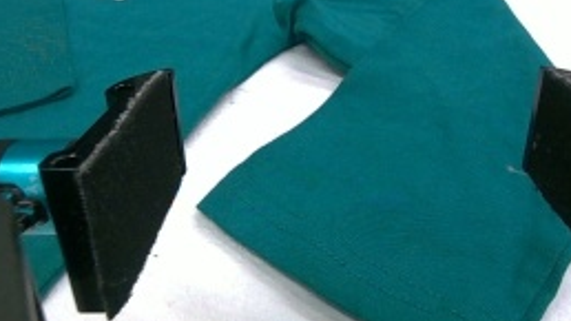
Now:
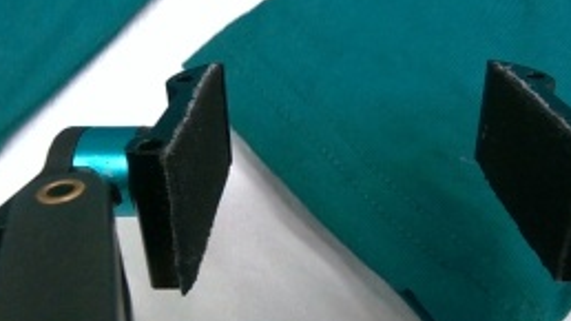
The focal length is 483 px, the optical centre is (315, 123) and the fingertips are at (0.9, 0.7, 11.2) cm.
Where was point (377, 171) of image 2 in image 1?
[363, 256]
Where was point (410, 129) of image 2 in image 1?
[381, 224]
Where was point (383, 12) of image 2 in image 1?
[343, 150]
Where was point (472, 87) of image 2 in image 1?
[420, 189]
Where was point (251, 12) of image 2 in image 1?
[245, 161]
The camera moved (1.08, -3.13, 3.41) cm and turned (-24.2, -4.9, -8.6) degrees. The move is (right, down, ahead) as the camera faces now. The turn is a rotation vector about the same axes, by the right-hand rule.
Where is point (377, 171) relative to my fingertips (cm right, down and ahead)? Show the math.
In image 1: (363, 256)
Lens distortion: small
With the camera's turn undone = (363, 256) rotated by (24.2, 4.9, 8.6) degrees = (399, 58)
Disparity in y = 58 - 171 = -113 px
Pixels from centre = 58 - 123 = -65 px
Depth = (focal length * move down - pixels from centre * move ahead) / disparity = (483 * (-3.13) - (-65) * 3.41) / (-113) = (-1511.79 - (-221.65)) / (-113) = -1290.14 / (-113) = 11.4 cm
Right of the camera = (x - centre x) * depth / focal length = (377 - 315) * 11.4 / 483 = 1.5 cm
Down from the camera = (y - centre y) * depth / focal length = (171 - 123) * 11.4 / 483 = 1.1 cm
Offset = (right, down, depth) - fingertips = (1.5, 1.1, 11.4) - (0.9, 0.7, 11.2) = (0.6, 0.4, 0.2) cm
Between the fingers? yes
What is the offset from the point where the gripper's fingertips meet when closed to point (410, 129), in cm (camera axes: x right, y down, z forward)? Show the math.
In image 1: (381, 224)
Lens distortion: small
With the camera's turn undone = (381, 224) rotated by (24.2, 4.9, 8.6) degrees = (423, 30)
Disparity in y = 30 - 129 = -99 px
Pixels from centre = 30 - 123 = -93 px
Depth = (focal length * move down - pixels from centre * move ahead) / disparity = (483 * (-3.13) - (-93) * 3.41) / (-99) = (-1511.79 - (-317.13)) / (-99) = -1194.66 / (-99) = 12.1 cm
Right of the camera = (x - centre x) * depth / focal length = (410 - 315) * 12.1 / 483 = 2.4 cm
Down from the camera = (y - centre y) * depth / focal length = (129 - 123) * 12.1 / 483 = 0.2 cm
Offset = (right, down, depth) - fingertips = (2.4, 0.2, 12.1) - (0.9, 0.7, 11.2) = (1.5, -0.5, 0.9) cm
Between the fingers? maybe
